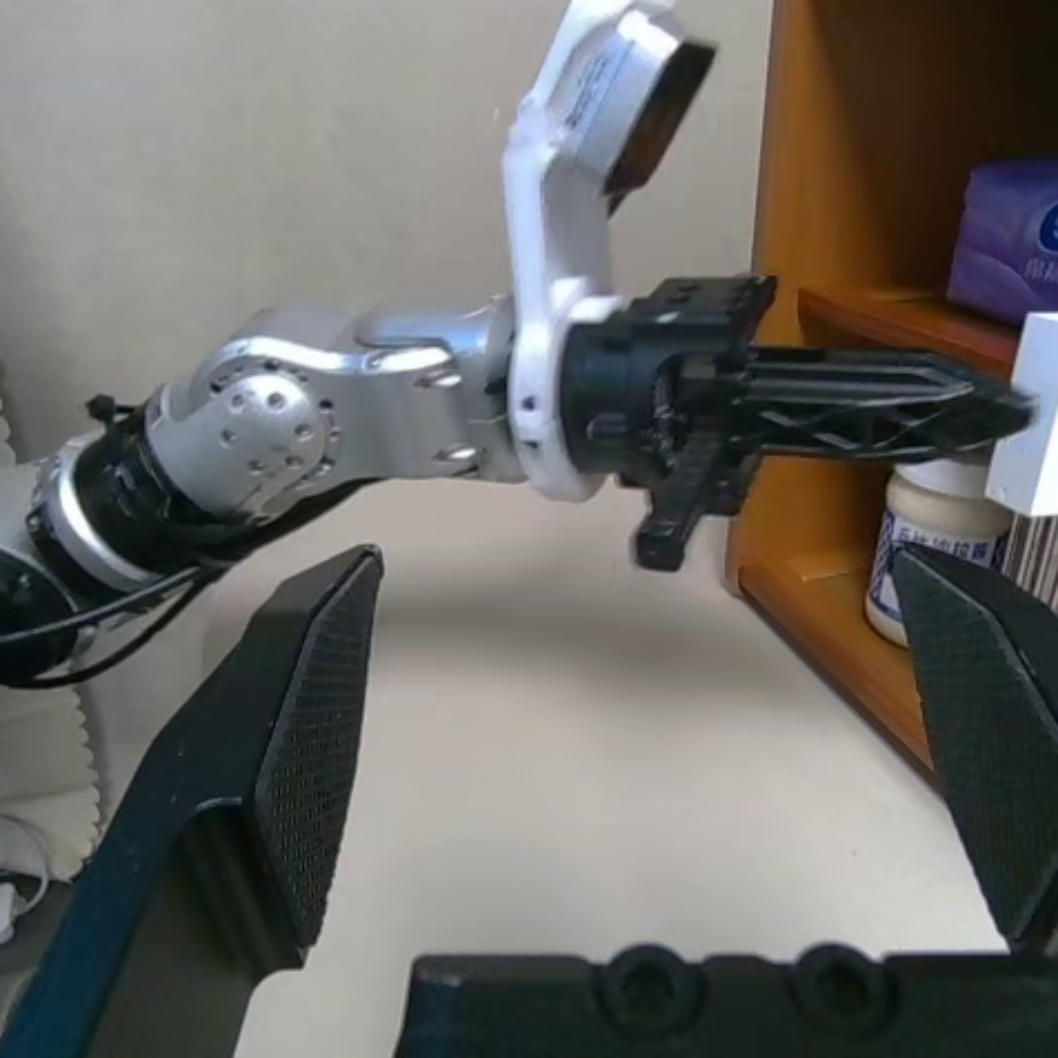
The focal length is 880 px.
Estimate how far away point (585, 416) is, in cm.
23.1
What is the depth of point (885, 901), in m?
0.286
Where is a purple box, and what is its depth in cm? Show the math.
Position in the image: (1025, 207)
Edges: (999, 319), (1038, 161)
Apparent span = √((1038 − 999)² + (319 − 161)²) = 163 px
Actual span ≈ 5.7 cm
Depth = focal length × actual span / apparent span = 880 × 5.7 / 163 = 30.8 cm
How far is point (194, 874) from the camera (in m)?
0.068
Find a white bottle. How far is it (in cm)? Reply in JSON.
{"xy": [941, 512], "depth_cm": 32.9}
